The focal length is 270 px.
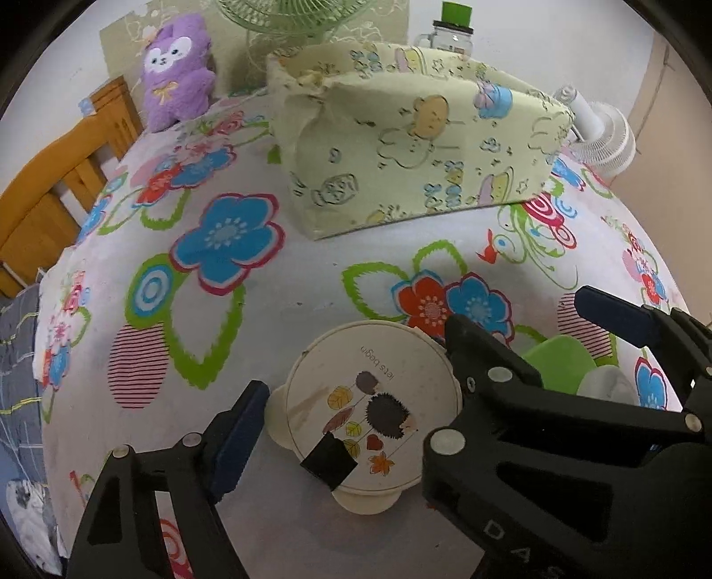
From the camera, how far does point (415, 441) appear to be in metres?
0.096

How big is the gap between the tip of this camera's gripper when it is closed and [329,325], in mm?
32

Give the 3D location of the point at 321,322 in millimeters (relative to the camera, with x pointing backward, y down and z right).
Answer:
(-138, 5, -19)

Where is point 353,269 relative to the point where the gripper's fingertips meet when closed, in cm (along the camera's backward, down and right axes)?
(-2.3, -5.9, -0.3)

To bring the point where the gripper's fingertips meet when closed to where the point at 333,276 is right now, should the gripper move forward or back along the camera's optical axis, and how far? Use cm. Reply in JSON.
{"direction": "forward", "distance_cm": 2.1}

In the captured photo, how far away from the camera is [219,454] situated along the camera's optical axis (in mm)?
65

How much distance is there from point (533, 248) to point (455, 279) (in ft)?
0.256

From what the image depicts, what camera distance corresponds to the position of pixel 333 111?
0.285 ft

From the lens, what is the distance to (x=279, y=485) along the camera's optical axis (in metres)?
0.101

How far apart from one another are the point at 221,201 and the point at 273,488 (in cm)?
20.0

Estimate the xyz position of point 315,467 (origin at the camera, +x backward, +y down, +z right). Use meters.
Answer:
(-0.094, 0.061, -0.017)

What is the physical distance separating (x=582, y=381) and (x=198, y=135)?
45.3 centimetres

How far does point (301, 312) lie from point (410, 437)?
8.2cm

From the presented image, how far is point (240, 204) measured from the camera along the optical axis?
0.182 metres

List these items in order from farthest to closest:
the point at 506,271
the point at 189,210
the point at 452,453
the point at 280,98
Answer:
1. the point at 189,210
2. the point at 506,271
3. the point at 280,98
4. the point at 452,453

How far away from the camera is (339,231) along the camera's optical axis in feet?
0.520

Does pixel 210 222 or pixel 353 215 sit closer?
pixel 353 215

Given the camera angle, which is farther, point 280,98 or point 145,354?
point 145,354

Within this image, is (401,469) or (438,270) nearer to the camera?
(401,469)

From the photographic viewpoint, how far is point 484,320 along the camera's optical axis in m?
0.140

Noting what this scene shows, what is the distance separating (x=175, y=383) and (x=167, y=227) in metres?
0.132

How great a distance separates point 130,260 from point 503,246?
282 millimetres

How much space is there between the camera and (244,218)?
17.4 centimetres

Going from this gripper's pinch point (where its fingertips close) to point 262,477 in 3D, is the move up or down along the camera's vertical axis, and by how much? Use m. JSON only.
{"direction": "down", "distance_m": 0.040}

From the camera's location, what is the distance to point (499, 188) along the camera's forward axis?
16.1 cm

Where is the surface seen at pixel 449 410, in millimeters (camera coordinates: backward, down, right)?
(-100, 39, 36)

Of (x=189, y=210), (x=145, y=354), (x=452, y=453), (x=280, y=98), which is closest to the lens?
(x=452, y=453)
